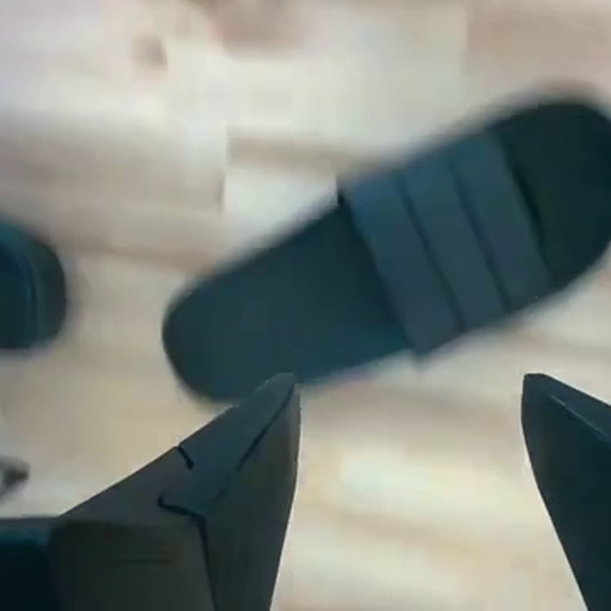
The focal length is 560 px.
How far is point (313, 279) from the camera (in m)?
0.30
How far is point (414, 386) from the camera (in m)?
0.33
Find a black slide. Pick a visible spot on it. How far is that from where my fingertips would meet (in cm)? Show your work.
Where the fingertips would meet: at (427, 399), depth ≈ 10.9 cm
Black slide: at (467, 229), depth ≈ 25.2 cm
Forward = object depth − fingertip depth = 25.2 − 10.9 = 14.3 cm
Right of the fingertips ≈ 3.2 cm
Down from the fingertips ≈ -5.3 cm
Total distance = √(forward² + right² + down²) = √(14.3² + 3.2² + (-5.3)²) = 15.6 cm
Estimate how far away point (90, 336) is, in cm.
35.7
